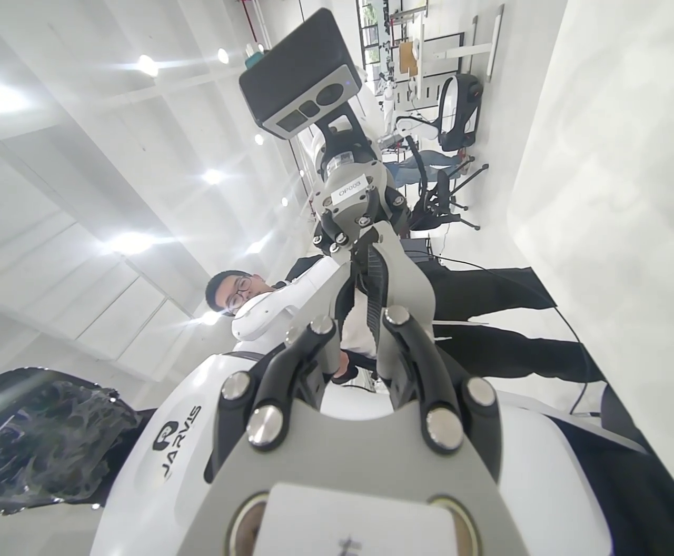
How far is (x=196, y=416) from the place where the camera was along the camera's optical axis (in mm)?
317

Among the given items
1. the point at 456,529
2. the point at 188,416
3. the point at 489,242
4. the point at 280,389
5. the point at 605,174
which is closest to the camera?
the point at 456,529

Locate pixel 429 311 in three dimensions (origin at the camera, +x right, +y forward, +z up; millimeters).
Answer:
(30, 98, -22)

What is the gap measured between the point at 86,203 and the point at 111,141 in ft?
2.809

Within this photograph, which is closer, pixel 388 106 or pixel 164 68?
pixel 388 106

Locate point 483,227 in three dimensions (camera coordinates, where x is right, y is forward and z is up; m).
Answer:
(1.333, 2.463, 0.347)

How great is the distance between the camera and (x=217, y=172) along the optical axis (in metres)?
4.225

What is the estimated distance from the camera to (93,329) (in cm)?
285.9

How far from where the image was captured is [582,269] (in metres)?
0.308

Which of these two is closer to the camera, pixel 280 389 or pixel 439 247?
pixel 280 389

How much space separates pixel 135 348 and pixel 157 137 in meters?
3.021

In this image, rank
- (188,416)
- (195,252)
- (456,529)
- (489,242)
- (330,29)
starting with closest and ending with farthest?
1. (456,529)
2. (330,29)
3. (188,416)
4. (489,242)
5. (195,252)

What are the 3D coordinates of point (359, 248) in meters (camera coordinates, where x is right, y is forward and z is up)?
(0.001, 0.151, 0.008)

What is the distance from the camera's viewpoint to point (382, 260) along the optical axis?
0.369ft

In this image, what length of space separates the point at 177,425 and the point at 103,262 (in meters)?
3.985

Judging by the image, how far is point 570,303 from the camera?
332mm

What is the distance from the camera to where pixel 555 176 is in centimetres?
35.1

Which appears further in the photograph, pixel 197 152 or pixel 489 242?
pixel 197 152

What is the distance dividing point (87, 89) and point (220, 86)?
2.010 meters

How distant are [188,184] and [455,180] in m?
4.096

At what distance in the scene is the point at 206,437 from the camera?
30.2 centimetres

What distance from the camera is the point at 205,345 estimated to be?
3.838 metres

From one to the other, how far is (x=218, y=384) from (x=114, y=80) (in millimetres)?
4754
